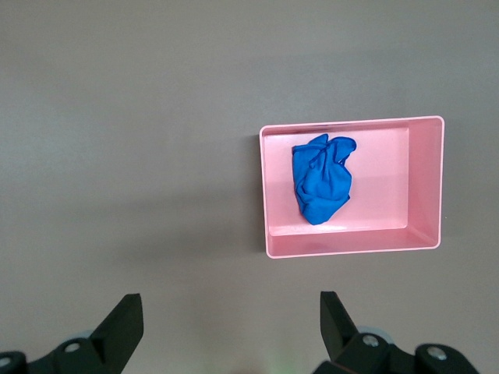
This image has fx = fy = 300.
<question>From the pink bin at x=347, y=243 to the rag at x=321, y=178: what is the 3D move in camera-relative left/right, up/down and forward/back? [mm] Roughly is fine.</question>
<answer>Left by 49 mm, up by 130 mm and forward by 8 mm.</answer>
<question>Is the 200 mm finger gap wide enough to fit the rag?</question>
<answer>Yes.</answer>
